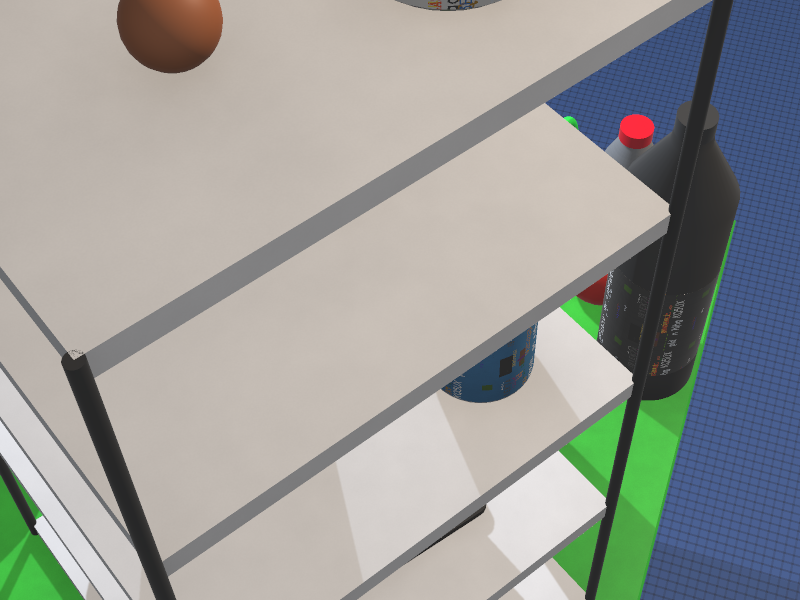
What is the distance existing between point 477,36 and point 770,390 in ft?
5.422

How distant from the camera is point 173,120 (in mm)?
503

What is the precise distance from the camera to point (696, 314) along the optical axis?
1084mm

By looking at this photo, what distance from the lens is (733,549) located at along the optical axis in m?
1.909

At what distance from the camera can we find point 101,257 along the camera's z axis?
0.464 metres

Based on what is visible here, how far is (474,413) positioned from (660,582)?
1.187m

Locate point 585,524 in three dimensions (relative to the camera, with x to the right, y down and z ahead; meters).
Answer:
(0.128, 0.155, 0.918)

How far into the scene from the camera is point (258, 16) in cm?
53.7

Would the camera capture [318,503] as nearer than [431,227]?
No

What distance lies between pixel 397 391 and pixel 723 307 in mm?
1639

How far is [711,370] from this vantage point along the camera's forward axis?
2093mm

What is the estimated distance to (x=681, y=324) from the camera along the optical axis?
42.74 inches

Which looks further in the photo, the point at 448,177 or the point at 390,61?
the point at 448,177

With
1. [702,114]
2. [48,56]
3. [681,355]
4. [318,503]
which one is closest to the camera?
[48,56]

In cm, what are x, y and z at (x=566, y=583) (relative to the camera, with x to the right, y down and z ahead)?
(13.2, 22.5, 105.7)

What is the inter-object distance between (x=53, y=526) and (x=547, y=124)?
45.7 cm

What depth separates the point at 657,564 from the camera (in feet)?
6.224
